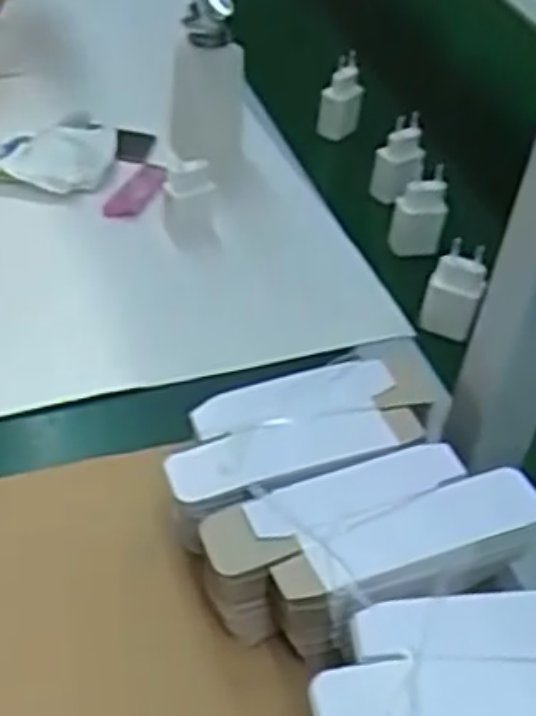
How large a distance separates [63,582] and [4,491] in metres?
0.07

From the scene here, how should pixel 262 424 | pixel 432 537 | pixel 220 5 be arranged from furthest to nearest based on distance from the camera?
pixel 220 5, pixel 262 424, pixel 432 537

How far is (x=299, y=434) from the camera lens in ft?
1.82

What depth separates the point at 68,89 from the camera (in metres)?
1.08

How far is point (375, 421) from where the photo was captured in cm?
56.6

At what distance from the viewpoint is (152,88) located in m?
1.30

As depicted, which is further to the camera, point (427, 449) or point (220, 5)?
point (220, 5)

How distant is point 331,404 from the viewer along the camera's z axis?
569 mm

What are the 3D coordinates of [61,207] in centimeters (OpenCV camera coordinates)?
(-18.6, -13.4, 85.3)

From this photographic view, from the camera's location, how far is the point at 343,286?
87.0cm

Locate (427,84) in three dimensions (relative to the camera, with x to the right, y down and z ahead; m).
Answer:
(0.265, -0.454, 1.664)

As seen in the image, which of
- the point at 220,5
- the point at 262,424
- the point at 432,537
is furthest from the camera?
the point at 220,5

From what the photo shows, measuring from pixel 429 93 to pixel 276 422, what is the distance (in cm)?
124.2

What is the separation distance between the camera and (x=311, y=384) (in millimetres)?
583

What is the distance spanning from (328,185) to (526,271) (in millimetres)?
586

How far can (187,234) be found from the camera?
2.776 ft

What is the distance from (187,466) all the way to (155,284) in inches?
13.80

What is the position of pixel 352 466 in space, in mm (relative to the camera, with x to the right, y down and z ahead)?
(48, 62, 543)

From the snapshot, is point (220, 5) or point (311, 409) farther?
point (220, 5)

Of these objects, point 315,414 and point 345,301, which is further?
point 345,301

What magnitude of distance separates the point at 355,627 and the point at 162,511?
17.2cm

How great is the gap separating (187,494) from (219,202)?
36.3cm

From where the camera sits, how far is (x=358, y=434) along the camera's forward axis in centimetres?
55.6
